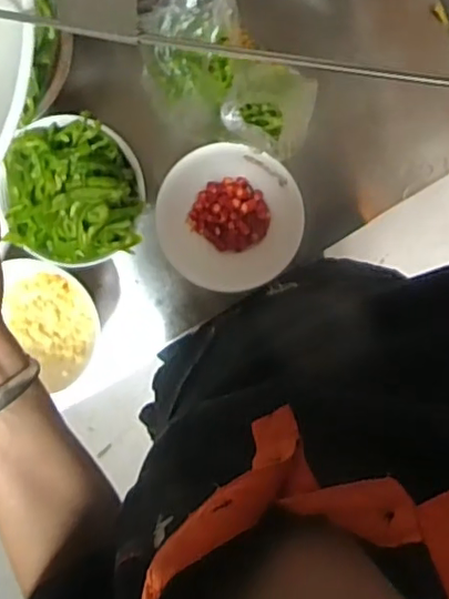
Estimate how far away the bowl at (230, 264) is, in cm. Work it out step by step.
Edge pixels: (230, 142), (230, 293)
Real size ~ 15.7 cm
Size in pixels = 293 - 142 = 151 px
Focal length ~ 630 px
Distance from the camera = focal length * real size / size in pixels = 630 * 15.7 / 151 = 65.5 cm
